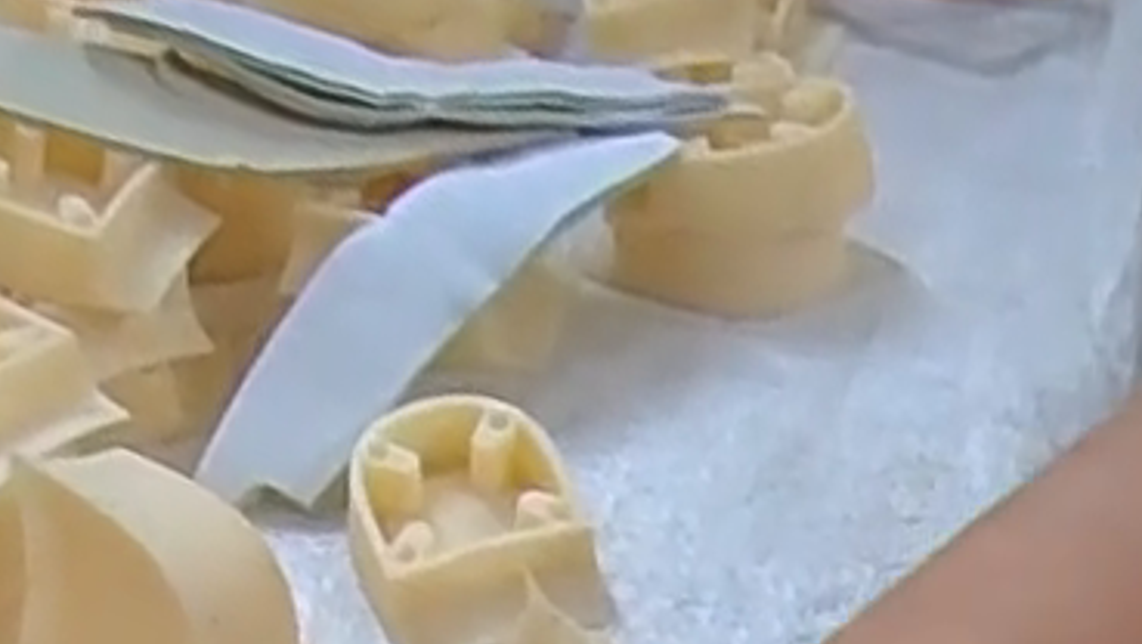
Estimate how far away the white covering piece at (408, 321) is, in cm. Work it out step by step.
Edge pixels: (223, 499), (596, 139)
Physical span ≈ 12.0 cm
Span in the image = sqrt((596 - 223)^2 + (499 - 139)^2) = 518 px
Focal length ≈ 1940 px
Distance = focal length * physical span / span in the image = 1940 * 12.0 / 518 = 44.9 cm
